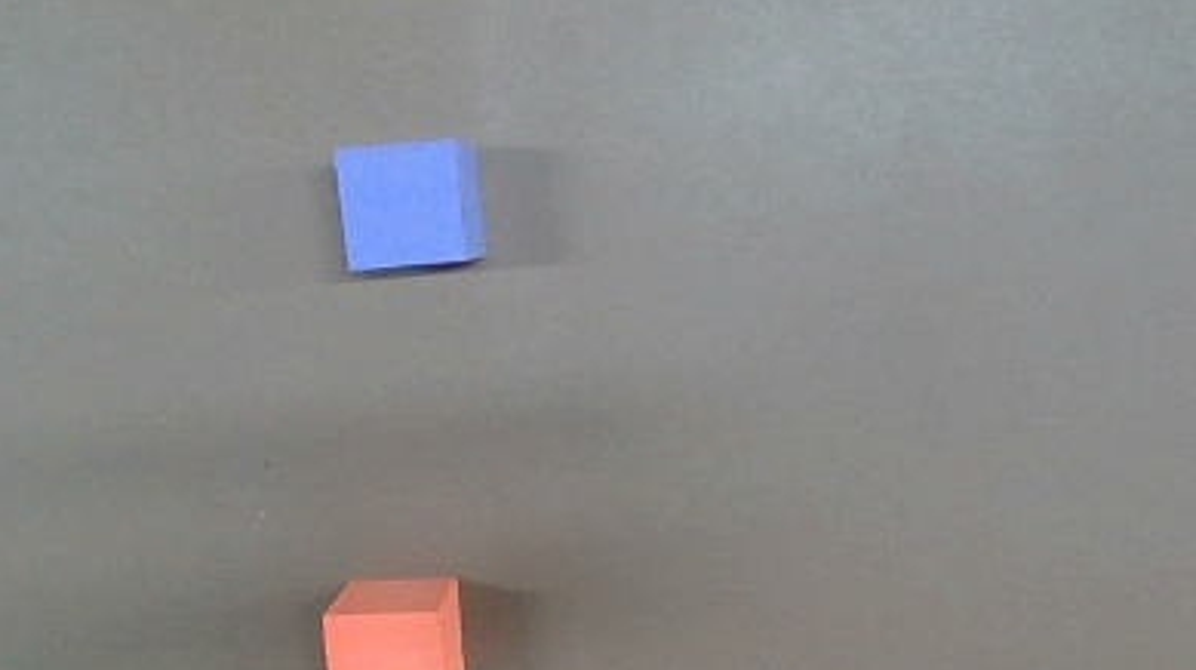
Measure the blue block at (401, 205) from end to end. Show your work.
Physical size: about 6.9 cm
Endpoints: (342, 211), (480, 198)
Size in pixels = sqrt((480 - 342)^2 + (211 - 198)^2) = 139 px
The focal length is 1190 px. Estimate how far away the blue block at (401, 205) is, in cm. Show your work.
Depth = focal length * physical size / size in pixels = 1190 * 6.9 / 139 = 59.1 cm
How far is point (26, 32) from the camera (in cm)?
63.4
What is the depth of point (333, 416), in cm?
67.1
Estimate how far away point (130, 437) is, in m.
0.676
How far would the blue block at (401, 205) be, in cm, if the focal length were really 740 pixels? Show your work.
Depth = focal length * physical size / size in pixels = 740 * 6.9 / 139 = 36.7 cm
